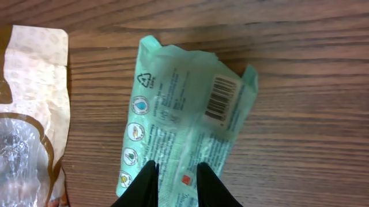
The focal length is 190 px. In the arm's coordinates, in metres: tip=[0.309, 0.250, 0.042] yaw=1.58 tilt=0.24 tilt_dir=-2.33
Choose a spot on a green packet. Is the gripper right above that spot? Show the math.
Green packet: pixel (184, 109)
Where the gripper would land: (186, 158)
Error right in the picture ≈ -0.002 m
Error up in the picture ≈ 0.028 m
Picture right, in the arm's axes = (cos(yaw), sin(yaw)) = (cos(1.58), sin(1.58)) = (-0.009, 1.000)
Picture up, in the arm's axes = (-sin(yaw), cos(yaw)) = (-1.000, -0.009)
Move = error right × picture right + error up × picture up = -0.002 × (-0.009, 1.000) + 0.028 × (-1.000, -0.009) = (-0.028, -0.002) m
Goal = tip + move = (0.309, 0.250) + (-0.028, -0.002) = (0.281, 0.248) m
Length of the move = √((-0.028)² + (-0.002)²) = 0.028 m
Lined up (within 0.02 m)? 0.028 ≥ 0.02, so no
